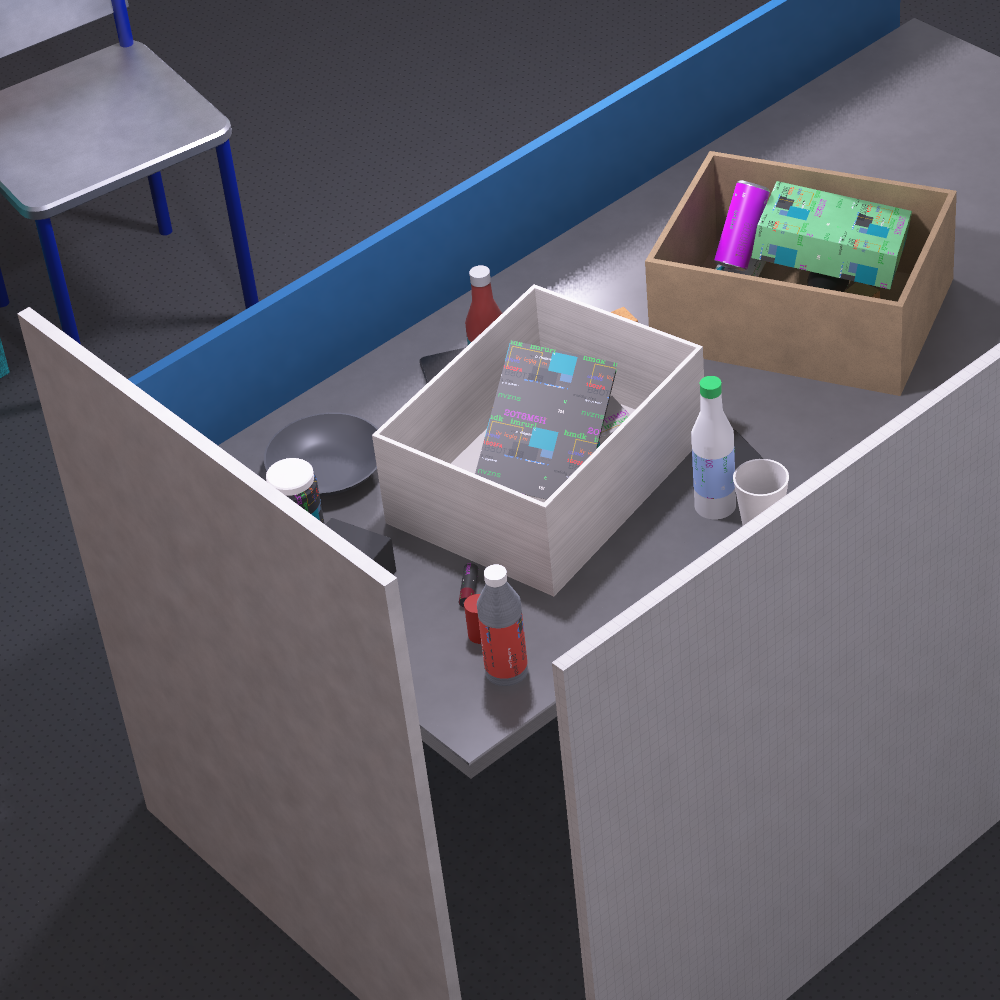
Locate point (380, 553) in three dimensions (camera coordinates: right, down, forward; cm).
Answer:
(-16.8, 7.5, 370.9)

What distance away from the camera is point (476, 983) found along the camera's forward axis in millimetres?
3997

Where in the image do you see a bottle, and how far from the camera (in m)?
[713,455], 3.711 m

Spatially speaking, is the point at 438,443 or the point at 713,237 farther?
the point at 713,237

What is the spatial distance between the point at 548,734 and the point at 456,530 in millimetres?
720

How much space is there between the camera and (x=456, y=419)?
389.8 centimetres

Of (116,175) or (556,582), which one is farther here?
(116,175)

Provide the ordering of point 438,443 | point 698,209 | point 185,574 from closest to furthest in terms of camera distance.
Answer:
1. point 185,574
2. point 438,443
3. point 698,209

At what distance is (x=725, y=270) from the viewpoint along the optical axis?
4.11m

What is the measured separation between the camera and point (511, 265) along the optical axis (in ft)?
14.05

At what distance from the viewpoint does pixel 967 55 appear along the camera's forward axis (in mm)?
4624

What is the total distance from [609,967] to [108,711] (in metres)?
1.29

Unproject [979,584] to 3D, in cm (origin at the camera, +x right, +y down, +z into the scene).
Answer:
(67.8, 12.0, 372.8)

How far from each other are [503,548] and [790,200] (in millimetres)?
779

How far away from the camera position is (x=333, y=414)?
13.068 ft

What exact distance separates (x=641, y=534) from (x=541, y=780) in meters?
0.67

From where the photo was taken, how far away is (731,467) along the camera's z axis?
3.74 m

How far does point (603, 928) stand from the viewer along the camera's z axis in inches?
136.11
